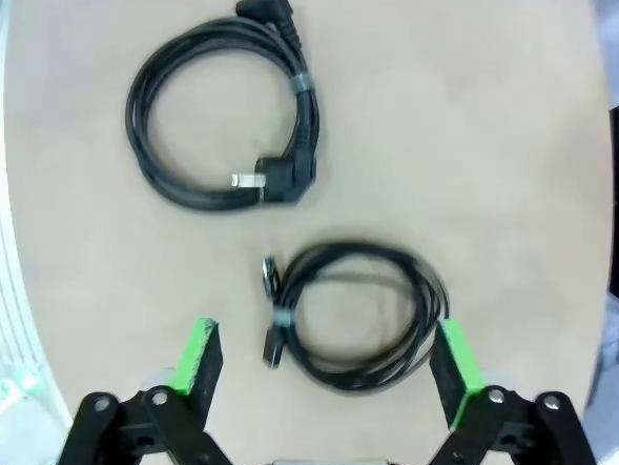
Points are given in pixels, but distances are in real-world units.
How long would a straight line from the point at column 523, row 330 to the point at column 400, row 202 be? Around 182 millimetres
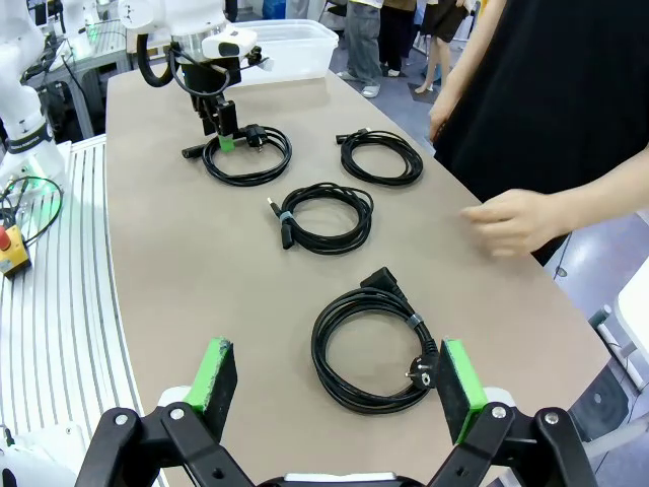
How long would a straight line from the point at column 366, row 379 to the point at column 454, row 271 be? Around 214 millimetres
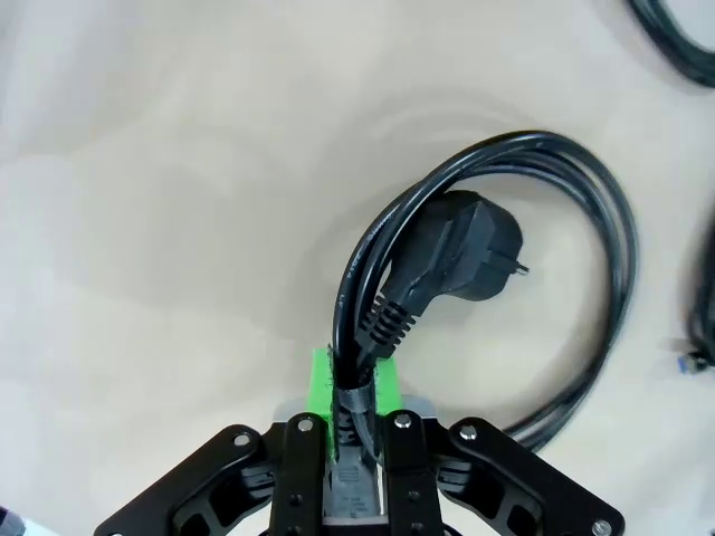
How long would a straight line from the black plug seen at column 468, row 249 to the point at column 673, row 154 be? Around 145 millimetres
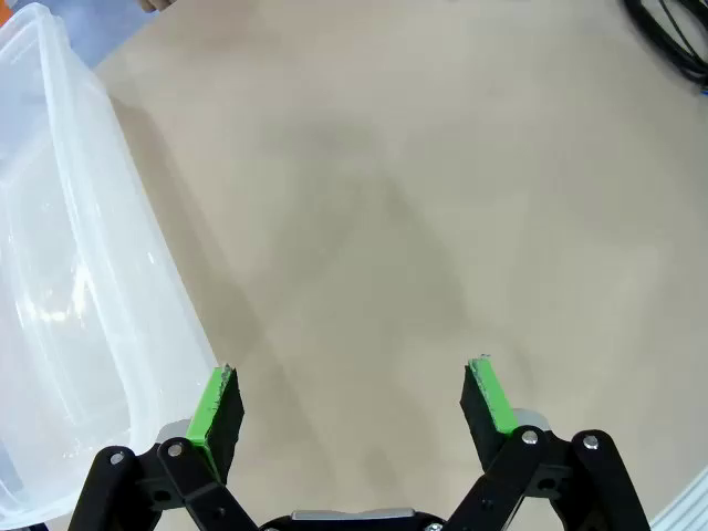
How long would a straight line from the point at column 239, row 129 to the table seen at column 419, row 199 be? Around 136 millimetres
